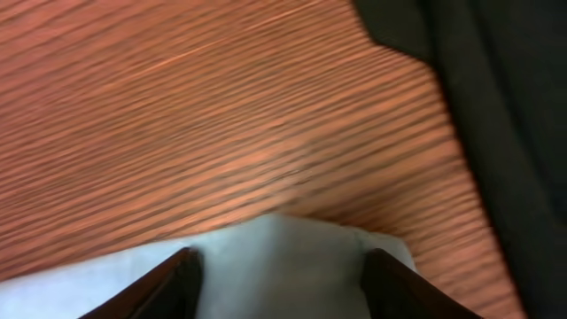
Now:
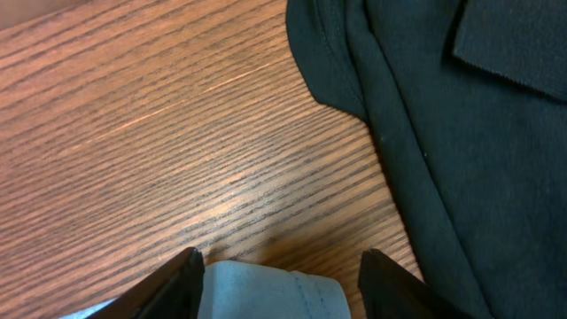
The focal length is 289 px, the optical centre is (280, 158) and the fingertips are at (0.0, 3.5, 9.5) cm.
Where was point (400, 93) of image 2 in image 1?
[481, 27]
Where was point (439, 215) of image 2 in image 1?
[524, 176]
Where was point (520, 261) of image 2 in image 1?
out of view
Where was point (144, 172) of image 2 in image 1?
[179, 113]
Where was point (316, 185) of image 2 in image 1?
[369, 134]
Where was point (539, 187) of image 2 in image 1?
out of view
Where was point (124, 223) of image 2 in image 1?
[155, 166]
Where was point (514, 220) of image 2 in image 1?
out of view
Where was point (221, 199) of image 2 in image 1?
[261, 145]
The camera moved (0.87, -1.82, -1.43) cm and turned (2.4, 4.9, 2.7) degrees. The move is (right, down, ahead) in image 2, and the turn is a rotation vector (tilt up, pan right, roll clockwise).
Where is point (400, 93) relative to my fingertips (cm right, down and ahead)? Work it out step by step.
Same point in image 1: (481, 27)
Lens distortion: small
Without the rotation = (481, 27) rotated by (-2.4, -4.9, -2.7) degrees = (438, 40)
Shift in y = 40 - 93 = -53 px
Pixels from centre = 40 - 158 = -118 px
Depth = (focal length · move down - pixels from centre · move ahead) / shift = (289 · (-1.82) - (-118) · (-1.43)) / (-53) = (-525.98 - 168.74) / (-53) = -694.72 / (-53) = 13.1 cm
Right of the camera = (x - centre x) · depth / focal length = (400 - 280) · 13.1 / 289 = 5.4 cm
Down from the camera = (y - centre y) · depth / focal length = (93 - 158) · 13.1 / 289 = -2.9 cm
Offset = (right, down, depth) - fingertips = (5.4, -2.9, 13.1) - (0.0, 3.5, 9.5) = (5.4, -6.4, 3.6) cm
Between the fingers? no
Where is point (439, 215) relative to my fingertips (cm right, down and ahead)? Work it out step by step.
Same point in image 1: (524, 176)
Lens distortion: small
Without the rotation = (524, 176) rotated by (-2.4, -4.9, -2.7) degrees = (486, 176)
Shift in x = 486 - 439 = 47 px
Pixels from centre = 486 - 280 = 206 px
Depth = (focal length · move right - pixels from centre · move ahead) / shift = (289 · 0.87 - 206 · (-1.43)) / 47 = (251.43 - (-294.58)) / 47 = 546.01 / 47 = 11.6 cm
Right of the camera = (x - centre x) · depth / focal length = (439 - 280) · 11.6 / 289 = 6.4 cm
Down from the camera = (y - centre y) · depth / focal length = (215 - 158) · 11.6 / 289 = 2.3 cm
Offset = (right, down, depth) - fingertips = (6.4, 2.3, 11.6) - (0.0, 3.5, 9.5) = (6.4, -1.2, 2.1) cm
Between the fingers? no
